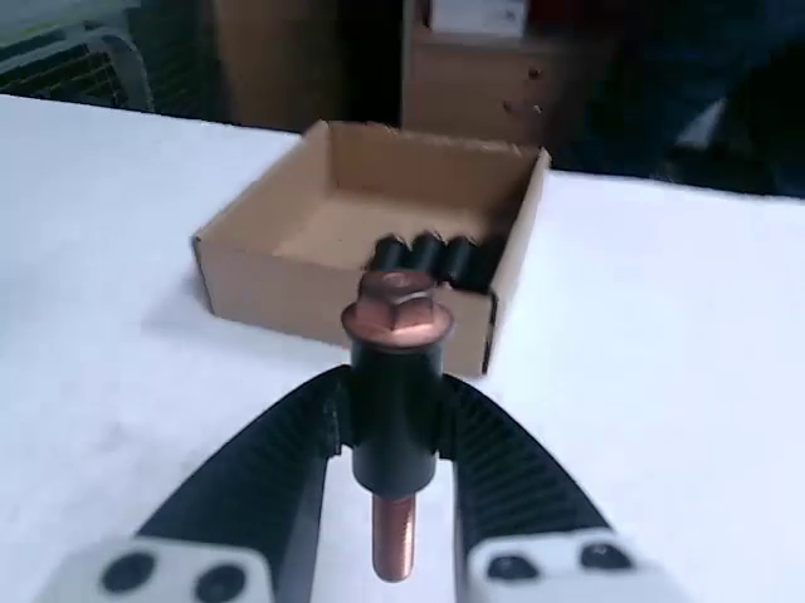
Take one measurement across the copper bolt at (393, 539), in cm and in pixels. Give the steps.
Real size ≈ 1.1 cm
Edges: (372, 539), (413, 539)
Apparent size = 413 − 372 = 41 px
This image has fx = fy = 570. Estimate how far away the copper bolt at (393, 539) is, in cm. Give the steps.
Depth = focal length × real size ÷ apparent size = 570 × 1.1 ÷ 41 = 15.3 cm
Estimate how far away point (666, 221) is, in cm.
41.3
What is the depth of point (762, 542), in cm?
22.8
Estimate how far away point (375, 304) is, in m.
0.114
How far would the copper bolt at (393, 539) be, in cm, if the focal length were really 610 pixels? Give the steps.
Depth = focal length × real size ÷ apparent size = 610 × 1.1 ÷ 41 = 16.4 cm
